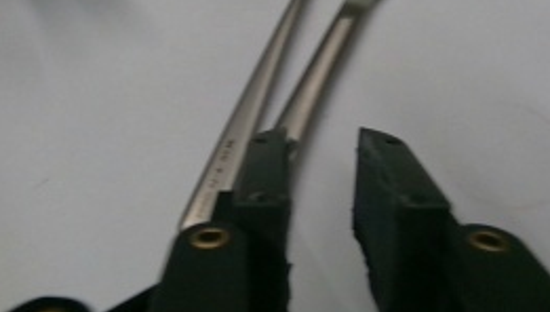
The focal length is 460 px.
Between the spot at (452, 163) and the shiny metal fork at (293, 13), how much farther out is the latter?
41 millimeters

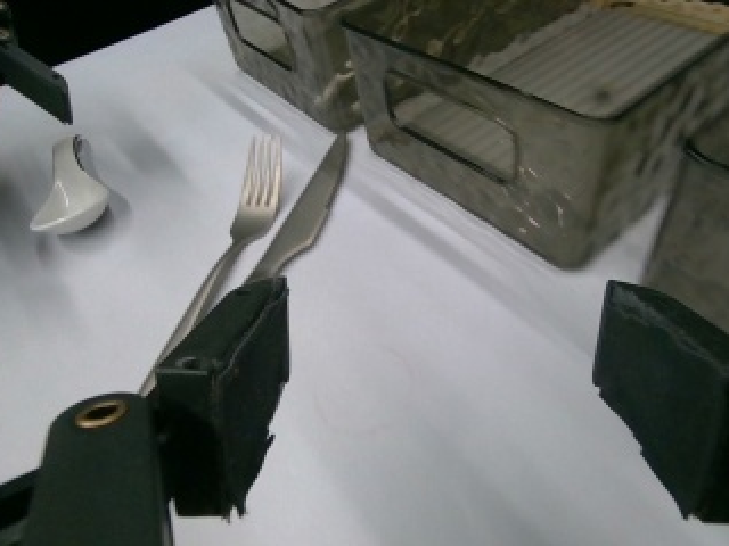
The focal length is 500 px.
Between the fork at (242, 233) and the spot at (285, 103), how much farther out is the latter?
89 millimeters

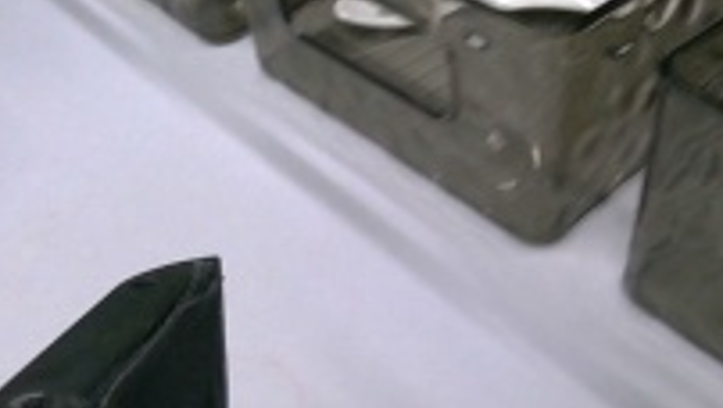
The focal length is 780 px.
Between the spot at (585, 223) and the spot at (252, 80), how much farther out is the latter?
77 millimeters

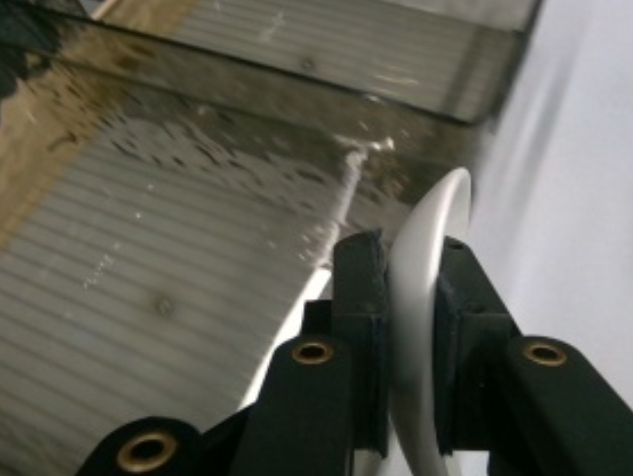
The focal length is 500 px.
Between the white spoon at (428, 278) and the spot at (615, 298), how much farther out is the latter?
137 millimeters

